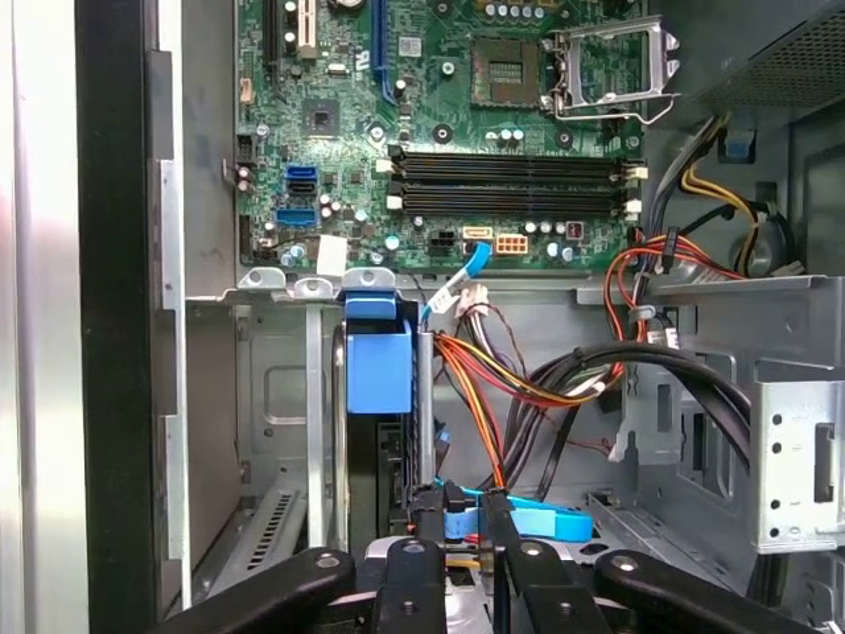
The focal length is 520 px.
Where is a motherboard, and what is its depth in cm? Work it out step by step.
Location: (400, 135)
Edges: (236, 136), (641, 136)
Span in the image = 641 - 236 = 405 px
Actual span: about 24.5 cm
Distance = focal length * actual span / span in the image = 520 * 24.5 / 405 = 31.5 cm
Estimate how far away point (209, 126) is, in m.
0.25
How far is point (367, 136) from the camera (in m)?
0.31
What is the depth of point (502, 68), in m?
0.32
